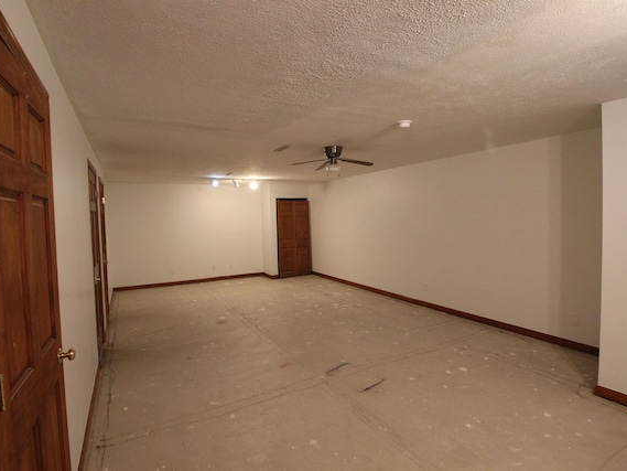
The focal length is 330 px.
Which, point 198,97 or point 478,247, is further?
point 478,247

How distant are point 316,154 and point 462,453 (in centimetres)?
340

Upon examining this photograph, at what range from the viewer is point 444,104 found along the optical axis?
2518 mm

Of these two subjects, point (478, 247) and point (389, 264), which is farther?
point (389, 264)

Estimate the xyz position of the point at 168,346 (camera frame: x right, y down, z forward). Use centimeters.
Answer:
(-170, 130, 385)

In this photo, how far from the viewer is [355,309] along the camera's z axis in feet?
17.3

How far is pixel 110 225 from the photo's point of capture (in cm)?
661

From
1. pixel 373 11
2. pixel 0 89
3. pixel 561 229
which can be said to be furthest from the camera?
pixel 561 229

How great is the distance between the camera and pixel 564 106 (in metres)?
2.67

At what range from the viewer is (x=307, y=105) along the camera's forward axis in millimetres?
2425

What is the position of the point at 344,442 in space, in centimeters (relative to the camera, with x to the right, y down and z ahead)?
(20, 136, 219)

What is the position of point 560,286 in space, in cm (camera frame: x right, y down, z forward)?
(271, 56, 375)

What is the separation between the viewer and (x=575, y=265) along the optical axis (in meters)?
3.63

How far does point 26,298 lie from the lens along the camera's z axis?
1.06 meters

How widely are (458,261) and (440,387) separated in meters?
2.35

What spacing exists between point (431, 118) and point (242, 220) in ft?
19.2

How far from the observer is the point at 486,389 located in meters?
2.85

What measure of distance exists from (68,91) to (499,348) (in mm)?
4471

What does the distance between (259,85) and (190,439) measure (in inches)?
93.3

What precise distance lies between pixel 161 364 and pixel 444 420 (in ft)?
8.82

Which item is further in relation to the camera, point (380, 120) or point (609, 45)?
point (380, 120)

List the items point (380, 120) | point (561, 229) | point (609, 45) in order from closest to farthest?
point (609, 45), point (380, 120), point (561, 229)

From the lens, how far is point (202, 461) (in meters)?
2.04
